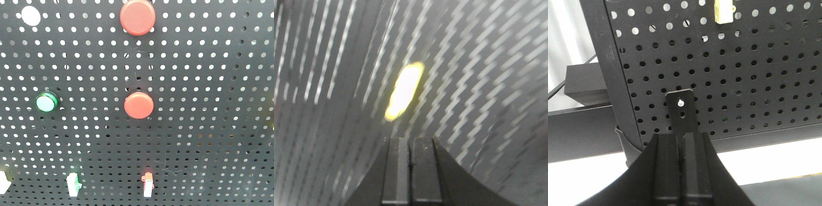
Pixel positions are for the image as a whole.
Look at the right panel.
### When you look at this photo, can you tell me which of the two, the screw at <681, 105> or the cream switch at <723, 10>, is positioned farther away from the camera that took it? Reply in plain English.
The screw sits farther back.

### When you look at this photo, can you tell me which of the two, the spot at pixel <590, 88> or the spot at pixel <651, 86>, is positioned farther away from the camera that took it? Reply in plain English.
The spot at pixel <590, 88> sits farther back.

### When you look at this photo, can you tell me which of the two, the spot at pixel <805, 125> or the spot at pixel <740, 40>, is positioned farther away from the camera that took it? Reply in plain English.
The spot at pixel <805, 125> sits farther back.

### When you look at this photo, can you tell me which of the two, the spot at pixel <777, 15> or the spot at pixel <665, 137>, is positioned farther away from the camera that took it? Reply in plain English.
The spot at pixel <777, 15> sits farther back.

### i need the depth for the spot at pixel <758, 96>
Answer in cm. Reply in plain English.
It's roughly 23.1cm from the lens.

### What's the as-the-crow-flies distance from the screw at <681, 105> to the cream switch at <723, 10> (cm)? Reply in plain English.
It comes to 10.2cm.

